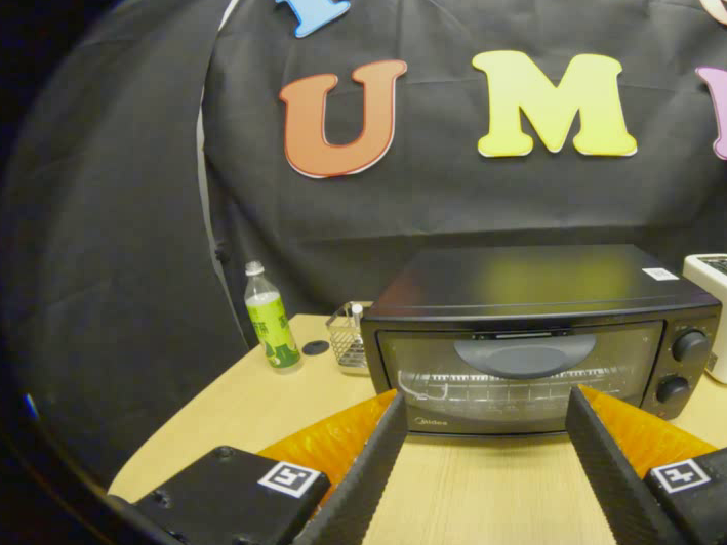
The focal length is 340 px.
Please tell me the depth of the green label at column 269, row 317 as seen from the camera. Report lengths in mm. A rough figure will do. Say it as you would aloud.
Five hundred twenty-six millimetres.
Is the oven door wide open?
No, the oven door is closed.
how far apart the green label at column 269, row 317 and the spot at pixel column 389, row 509
Report lengths in mm. A rough figure will do. Say it as you would aloud.
Three hundred sixty-three millimetres.
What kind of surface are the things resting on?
They are resting on a light wood-coloured tabletop.
Please tell me the depth of the spot at pixel column 720, row 92 as seen from the camera. Report lengths in mm. A rough figure will do. Say it as you would aloud.
Three hundred thirty-five millimetres.
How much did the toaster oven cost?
The photo doesn't show what the toaster oven cost, so I can't tell.
Kindly provide the distance between the small dark cap-like disc at column 316, row 348 and the spot at pixel column 312, row 107. Report lengths in mm. A rough figure will do. Say it as you would aloud.
Six hundred thirty-six millimetres.
